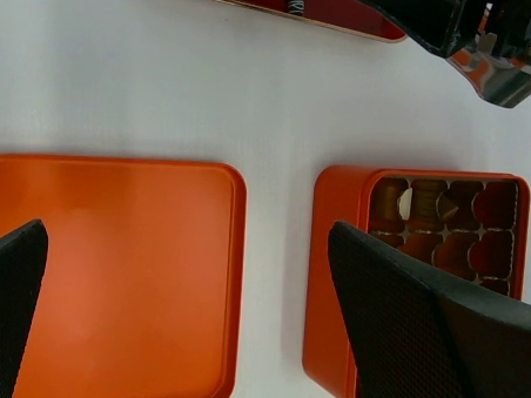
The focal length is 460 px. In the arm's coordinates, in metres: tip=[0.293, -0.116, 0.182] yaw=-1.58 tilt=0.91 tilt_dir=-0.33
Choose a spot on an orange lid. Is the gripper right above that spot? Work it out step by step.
Orange lid: pixel (132, 346)
Going straight down, the gripper lands at: (92, 197)
Error right in the image ~ 0.027 m
Error up in the image ~ -0.106 m
Image right, in the arm's axes = (cos(yaw), sin(yaw)) = (cos(-1.58), sin(-1.58)) = (-0.009, -1.000)
Image up, in the arm's axes = (-sin(yaw), cos(yaw)) = (1.000, -0.009)
Move = error right * image right + error up * image up = 0.027 * (-0.009, -1.000) + (-0.106) * (1.000, -0.009) = (-0.106, -0.026) m
Target = tip + move = (0.293, -0.116) + (-0.106, -0.026) = (0.187, -0.142) m
Length of the move = sqrt((-0.106)**2 + (-0.026)**2) = 0.109 m
Lined up (within 0.02 m)? 0.109 >= 0.02, so no
